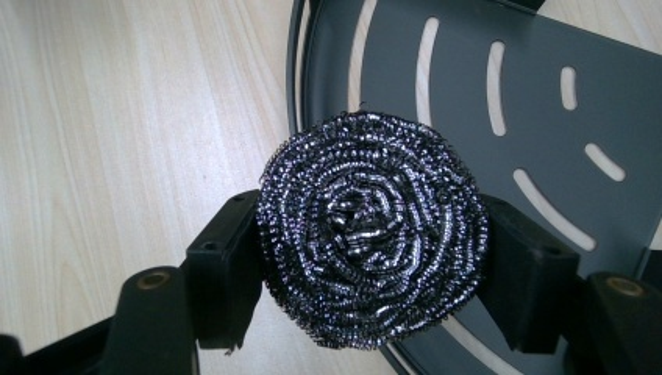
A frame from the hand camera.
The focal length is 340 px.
> Can you tell whether the round steel-wool scourer is broader than 2cm? Reply YES or NO.
YES
> distance from camera to the round steel-wool scourer? A rough figure will do. Answer in a sentence.
The photo places the round steel-wool scourer at a depth of 8cm.
